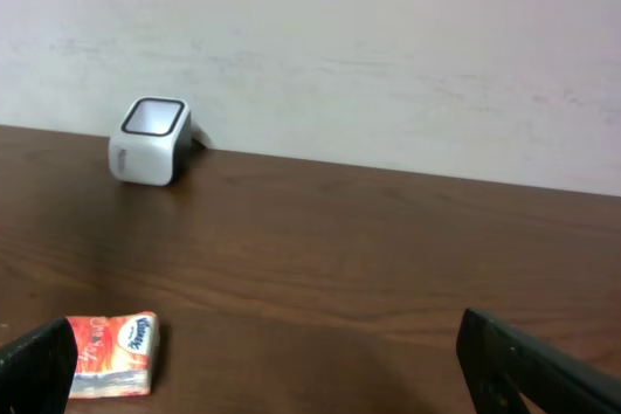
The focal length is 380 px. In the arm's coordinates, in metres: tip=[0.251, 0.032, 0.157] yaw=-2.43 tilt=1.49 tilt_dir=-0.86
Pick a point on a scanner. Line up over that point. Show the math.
Scanner: at (150, 125)
Where the gripper would land: below the picture
Offset right in the picture: about -0.145 m
Offset up in the picture: about 0.418 m
Picture right, in the arm's axes = (cos(yaw), sin(yaw)) = (cos(-2.43), sin(-2.43)) = (-0.757, -0.653)
Picture up, in the arm's axes = (-sin(yaw), cos(yaw)) = (0.653, -0.757)
Move = offset right * picture right + offset up * picture up = -0.145 * (-0.757, -0.653) + 0.418 * (0.653, -0.757) = (0.383, -0.222) m
Goal = tip + move = (0.251, 0.032) + (0.383, -0.222) = (0.634, -0.190) m
Length of the move = sqrt(0.383^2 + (-0.222)^2) = 0.443 m
Lined up before the move (within 0.02 m)? 0.443 >= 0.02, so no
